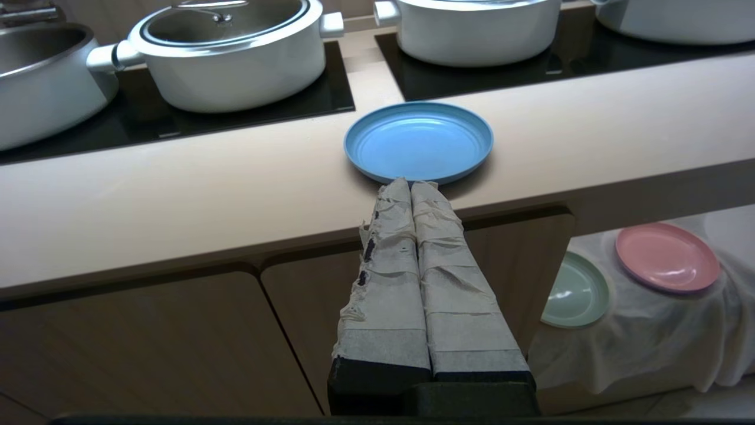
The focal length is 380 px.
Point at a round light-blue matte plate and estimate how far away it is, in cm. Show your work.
Position in the image: (417, 140)
Opposite edges: (344, 141), (492, 144)
Span in the image = sqrt((492 - 344)**2 + (144 - 141)**2) = 148 px
Actual span ~ 19.8 cm
Depth = focal length * actual span / span in the image = 380 * 19.8 / 148 = 50.8 cm
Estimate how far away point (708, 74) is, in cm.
64.0
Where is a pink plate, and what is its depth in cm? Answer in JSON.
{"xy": [667, 257], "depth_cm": 85.7}
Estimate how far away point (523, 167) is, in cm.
49.2
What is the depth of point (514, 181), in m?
0.471
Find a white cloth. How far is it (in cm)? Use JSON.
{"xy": [659, 331], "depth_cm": 80.6}
